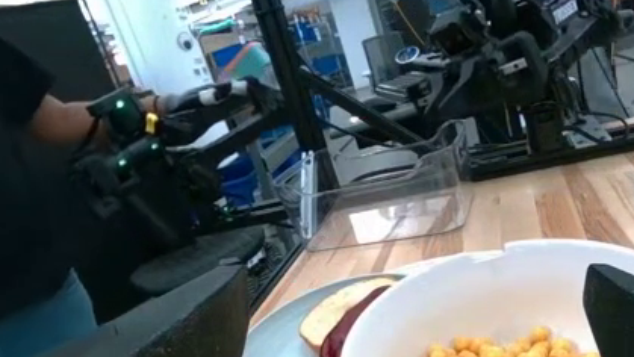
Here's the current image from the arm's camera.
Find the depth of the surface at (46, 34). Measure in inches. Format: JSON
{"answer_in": 89.1}
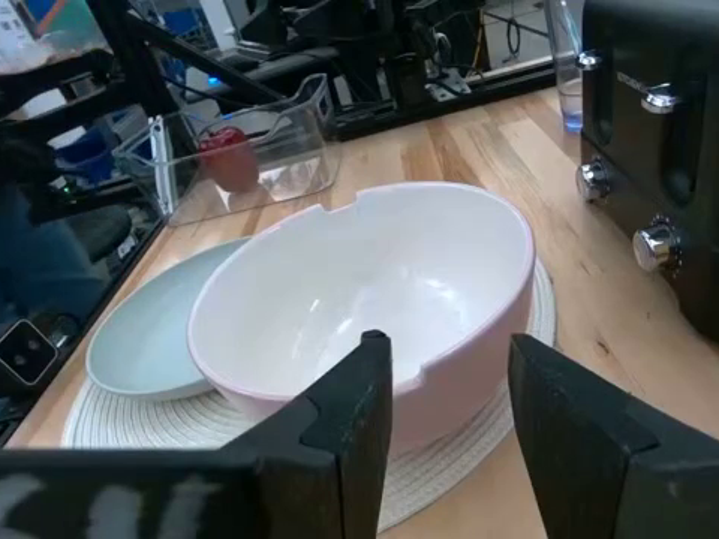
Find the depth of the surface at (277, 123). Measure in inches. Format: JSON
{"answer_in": 23.6}
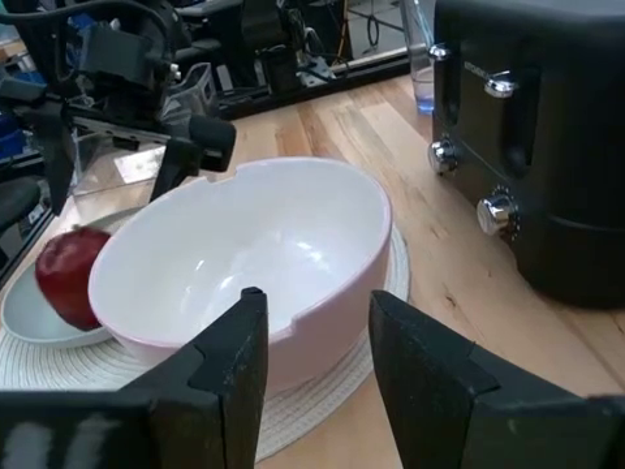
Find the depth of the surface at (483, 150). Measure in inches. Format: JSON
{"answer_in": 13.1}
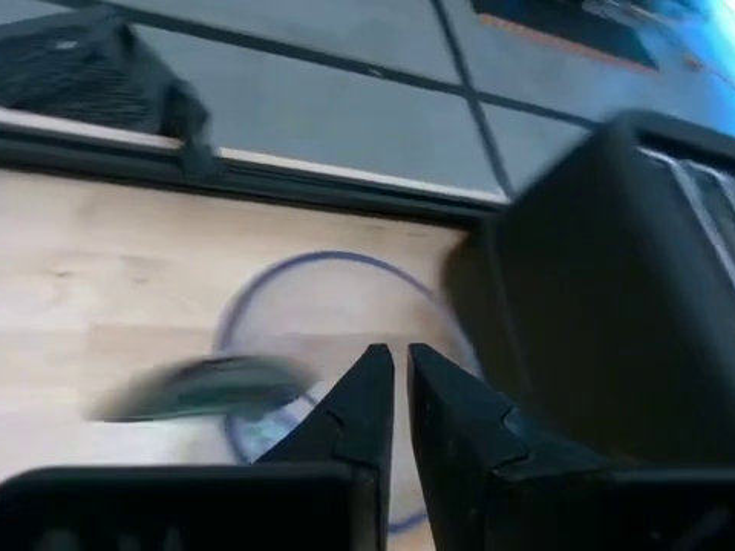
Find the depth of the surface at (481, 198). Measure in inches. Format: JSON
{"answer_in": 16.6}
